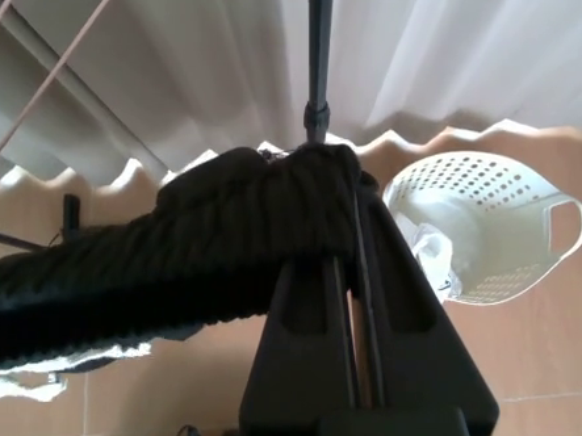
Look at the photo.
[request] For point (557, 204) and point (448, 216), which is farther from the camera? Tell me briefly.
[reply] Point (448, 216).
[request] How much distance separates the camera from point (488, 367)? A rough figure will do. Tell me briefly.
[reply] Approximately 1.2 meters.
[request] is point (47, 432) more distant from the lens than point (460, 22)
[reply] Yes
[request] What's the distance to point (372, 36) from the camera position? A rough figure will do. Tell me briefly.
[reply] I'd say 0.8 meters.
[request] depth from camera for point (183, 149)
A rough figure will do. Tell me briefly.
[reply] Point (183, 149) sits about 1.2 meters away.
